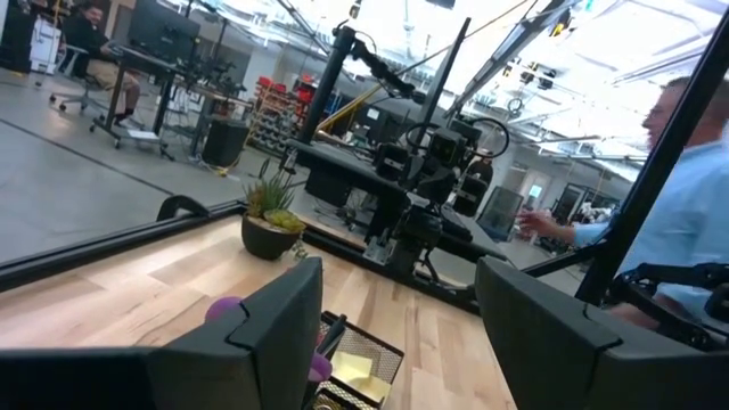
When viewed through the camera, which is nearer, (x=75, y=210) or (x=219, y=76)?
(x=75, y=210)

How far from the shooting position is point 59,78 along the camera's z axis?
374.8cm

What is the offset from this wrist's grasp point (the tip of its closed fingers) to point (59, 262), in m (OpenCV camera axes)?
(-0.322, 0.036, 0.259)

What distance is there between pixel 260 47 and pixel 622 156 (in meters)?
3.830

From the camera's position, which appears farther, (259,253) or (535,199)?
(535,199)

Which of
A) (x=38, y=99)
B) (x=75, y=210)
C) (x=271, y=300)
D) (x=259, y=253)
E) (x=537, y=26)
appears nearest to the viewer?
(x=271, y=300)

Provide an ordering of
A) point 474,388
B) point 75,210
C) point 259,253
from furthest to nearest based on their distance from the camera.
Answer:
1. point 75,210
2. point 259,253
3. point 474,388

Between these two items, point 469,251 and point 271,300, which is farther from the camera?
point 469,251

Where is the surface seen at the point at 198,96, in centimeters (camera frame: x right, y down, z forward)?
(-172.8, -114.8, 375.3)

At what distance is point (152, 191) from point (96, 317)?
8.193ft

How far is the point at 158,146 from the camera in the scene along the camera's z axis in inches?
134.33

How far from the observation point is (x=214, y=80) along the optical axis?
3.658m

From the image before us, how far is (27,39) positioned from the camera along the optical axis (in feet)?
11.313

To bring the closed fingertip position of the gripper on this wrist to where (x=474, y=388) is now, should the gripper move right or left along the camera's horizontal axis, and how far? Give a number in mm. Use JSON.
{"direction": "right", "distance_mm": 111}

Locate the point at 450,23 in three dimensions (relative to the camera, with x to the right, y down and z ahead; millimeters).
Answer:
(862, -1924, 3812)

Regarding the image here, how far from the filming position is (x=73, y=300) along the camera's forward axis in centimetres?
32.6

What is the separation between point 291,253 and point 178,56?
357.0cm

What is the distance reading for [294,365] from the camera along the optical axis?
0.077 m

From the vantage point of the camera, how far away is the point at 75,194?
2093mm

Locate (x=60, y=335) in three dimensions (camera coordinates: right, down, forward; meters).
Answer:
(-0.242, 0.100, 0.288)

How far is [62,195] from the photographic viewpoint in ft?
6.646

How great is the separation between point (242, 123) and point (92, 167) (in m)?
1.446

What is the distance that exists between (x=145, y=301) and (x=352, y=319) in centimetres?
22.5

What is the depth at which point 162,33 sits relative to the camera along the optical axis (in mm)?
3322

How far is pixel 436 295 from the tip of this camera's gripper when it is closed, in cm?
57.1

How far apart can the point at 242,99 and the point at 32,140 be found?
1.755 meters

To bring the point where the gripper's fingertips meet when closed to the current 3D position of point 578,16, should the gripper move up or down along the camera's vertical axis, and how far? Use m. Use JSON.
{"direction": "up", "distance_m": 1.661}
